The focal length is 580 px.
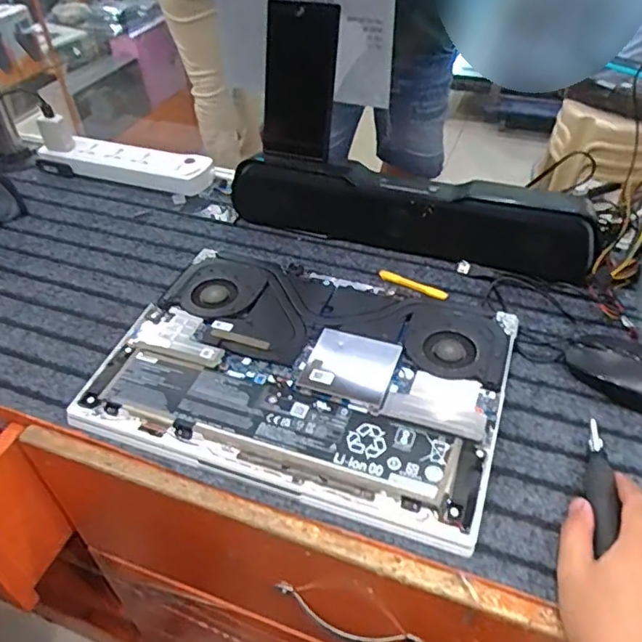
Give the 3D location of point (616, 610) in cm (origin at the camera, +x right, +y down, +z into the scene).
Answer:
(18.1, 17.7, 35.4)

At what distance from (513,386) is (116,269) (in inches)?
18.19

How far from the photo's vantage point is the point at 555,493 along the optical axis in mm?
457

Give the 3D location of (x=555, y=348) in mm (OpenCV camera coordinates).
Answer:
(229, 27, 566)

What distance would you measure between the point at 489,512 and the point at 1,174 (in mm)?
825

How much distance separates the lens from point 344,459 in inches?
18.06

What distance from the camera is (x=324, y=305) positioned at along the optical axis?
0.59 m

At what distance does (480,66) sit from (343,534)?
2.51 metres

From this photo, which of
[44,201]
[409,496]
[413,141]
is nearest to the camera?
[409,496]

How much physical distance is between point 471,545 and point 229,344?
0.28 metres

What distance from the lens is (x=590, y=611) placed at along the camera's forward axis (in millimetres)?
360

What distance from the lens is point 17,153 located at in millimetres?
879

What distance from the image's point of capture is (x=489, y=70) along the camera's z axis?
8.285 feet

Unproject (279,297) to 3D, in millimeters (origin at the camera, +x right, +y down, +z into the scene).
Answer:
(-43, -24, 597)

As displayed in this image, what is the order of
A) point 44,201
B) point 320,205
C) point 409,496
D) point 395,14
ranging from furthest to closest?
point 44,201
point 320,205
point 395,14
point 409,496

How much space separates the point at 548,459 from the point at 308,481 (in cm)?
20.1

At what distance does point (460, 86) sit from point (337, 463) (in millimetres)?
2491

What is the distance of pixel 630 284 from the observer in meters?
0.63

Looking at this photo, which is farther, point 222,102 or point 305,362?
point 222,102

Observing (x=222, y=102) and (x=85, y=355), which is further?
(x=222, y=102)

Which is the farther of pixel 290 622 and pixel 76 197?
pixel 76 197

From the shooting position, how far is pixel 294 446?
1.546 ft

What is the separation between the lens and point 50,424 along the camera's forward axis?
20.59 inches
